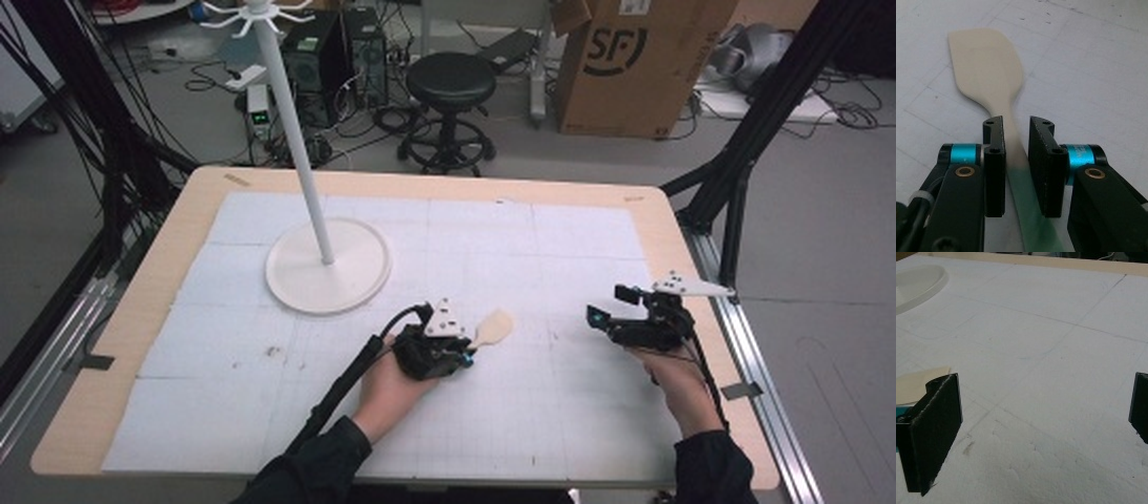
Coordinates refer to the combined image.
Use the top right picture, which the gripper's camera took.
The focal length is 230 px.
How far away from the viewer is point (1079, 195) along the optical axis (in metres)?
0.067

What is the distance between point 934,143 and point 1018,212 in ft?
0.175

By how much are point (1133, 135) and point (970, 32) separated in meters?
0.122

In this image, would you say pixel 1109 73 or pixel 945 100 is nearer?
pixel 945 100

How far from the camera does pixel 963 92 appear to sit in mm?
127

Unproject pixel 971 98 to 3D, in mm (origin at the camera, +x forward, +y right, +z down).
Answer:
(126, -29, -16)

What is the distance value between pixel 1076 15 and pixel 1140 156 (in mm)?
118

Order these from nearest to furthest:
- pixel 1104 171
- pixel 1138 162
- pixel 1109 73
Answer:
pixel 1104 171
pixel 1138 162
pixel 1109 73

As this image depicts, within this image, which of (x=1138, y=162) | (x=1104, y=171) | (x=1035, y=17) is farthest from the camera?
(x=1035, y=17)

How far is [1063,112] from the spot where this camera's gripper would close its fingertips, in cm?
3.4

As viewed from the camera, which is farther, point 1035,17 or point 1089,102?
point 1035,17

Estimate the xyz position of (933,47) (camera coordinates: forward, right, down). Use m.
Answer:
(0.146, -0.060, -0.052)

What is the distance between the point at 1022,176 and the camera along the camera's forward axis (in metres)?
0.094

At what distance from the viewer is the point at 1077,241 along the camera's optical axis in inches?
2.79

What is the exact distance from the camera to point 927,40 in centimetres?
15.0

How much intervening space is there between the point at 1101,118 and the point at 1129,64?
0.051 metres

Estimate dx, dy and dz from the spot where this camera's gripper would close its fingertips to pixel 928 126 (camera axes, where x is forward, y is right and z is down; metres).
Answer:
(0.001, -0.045, -0.007)

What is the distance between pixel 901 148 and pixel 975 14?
4.64 inches

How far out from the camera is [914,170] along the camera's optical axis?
10.2 centimetres

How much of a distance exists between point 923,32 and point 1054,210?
0.474ft

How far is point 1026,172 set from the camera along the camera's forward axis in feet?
0.311

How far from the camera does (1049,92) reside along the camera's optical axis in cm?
13.6

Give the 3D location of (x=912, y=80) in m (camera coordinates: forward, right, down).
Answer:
(0.130, -0.066, -0.027)

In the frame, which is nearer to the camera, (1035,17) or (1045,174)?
(1045,174)

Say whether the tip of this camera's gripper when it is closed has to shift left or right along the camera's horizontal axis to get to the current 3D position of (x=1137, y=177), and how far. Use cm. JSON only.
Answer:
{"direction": "right", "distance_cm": 5.8}

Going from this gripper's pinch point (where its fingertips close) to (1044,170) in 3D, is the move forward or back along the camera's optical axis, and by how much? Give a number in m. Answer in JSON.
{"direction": "back", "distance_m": 0.036}

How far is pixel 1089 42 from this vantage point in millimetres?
164
